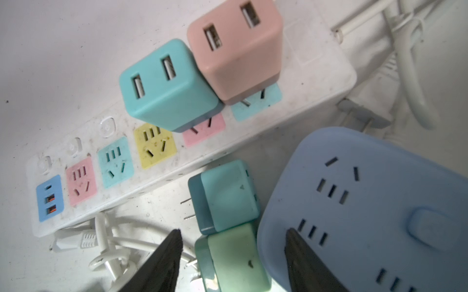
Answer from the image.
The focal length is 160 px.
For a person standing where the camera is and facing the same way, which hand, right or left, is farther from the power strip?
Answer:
left
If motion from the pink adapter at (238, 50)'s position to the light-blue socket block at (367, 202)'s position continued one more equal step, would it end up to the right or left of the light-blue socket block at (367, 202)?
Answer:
right
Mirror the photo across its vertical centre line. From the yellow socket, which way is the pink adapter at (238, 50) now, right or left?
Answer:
left
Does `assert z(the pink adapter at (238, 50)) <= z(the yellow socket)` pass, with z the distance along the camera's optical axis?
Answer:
yes
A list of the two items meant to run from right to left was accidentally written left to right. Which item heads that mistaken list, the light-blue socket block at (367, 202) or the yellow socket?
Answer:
the yellow socket
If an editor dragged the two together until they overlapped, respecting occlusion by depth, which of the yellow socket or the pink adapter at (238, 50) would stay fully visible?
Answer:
the pink adapter
